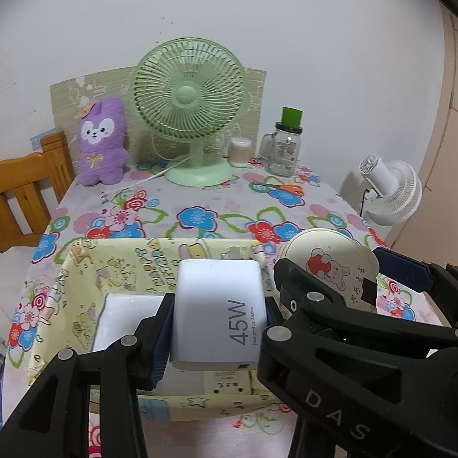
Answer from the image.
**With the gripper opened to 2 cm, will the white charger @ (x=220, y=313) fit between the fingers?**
no

